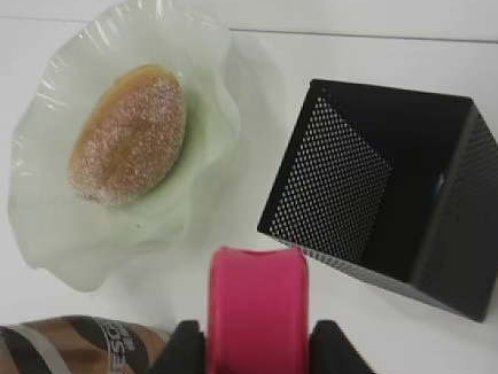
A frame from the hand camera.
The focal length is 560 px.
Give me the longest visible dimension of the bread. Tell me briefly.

Along its longest axis, the bread measures 10.8 cm.

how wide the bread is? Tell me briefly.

For the bread, the width is 6.5 cm.

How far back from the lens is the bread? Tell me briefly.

The distance between the lens and the bread is 38.8 cm.

